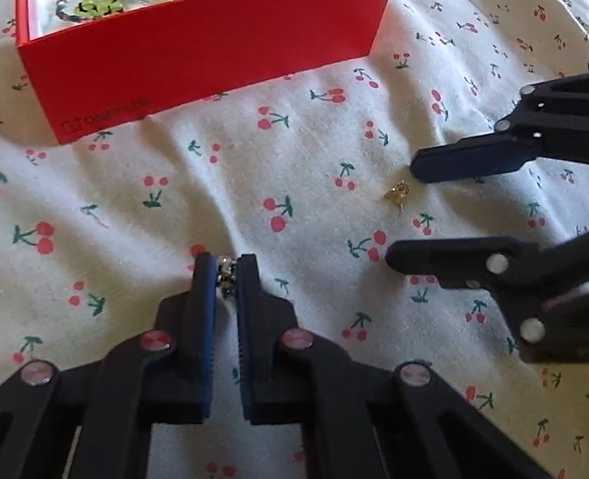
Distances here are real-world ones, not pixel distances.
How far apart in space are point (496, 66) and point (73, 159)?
26.1 centimetres

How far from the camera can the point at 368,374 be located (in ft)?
0.268

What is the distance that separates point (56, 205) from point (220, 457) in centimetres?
10.8

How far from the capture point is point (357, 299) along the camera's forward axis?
0.143m

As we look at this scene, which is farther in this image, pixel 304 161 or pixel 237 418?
pixel 304 161

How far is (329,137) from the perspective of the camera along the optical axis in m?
0.163

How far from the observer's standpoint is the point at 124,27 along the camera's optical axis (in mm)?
110

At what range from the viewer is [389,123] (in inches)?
6.90

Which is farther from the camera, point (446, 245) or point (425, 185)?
point (425, 185)

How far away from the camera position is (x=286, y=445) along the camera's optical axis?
11.6cm

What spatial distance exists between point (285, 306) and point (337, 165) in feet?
0.266

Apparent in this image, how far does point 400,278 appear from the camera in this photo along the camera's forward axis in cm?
15.0

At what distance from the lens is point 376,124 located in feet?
0.569

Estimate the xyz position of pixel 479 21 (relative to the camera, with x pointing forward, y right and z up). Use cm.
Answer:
(23.9, 15.3, 15.7)

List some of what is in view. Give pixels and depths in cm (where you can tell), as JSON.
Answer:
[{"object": "red box", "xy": [214, 52], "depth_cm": 14.3}, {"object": "small silver earring", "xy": [224, 272]}, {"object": "gold earring", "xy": [398, 191], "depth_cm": 16.5}]

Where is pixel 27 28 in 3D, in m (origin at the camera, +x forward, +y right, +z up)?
(0.106, -0.103, 0.080)

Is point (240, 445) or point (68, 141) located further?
point (68, 141)

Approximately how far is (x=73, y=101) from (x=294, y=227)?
0.333ft
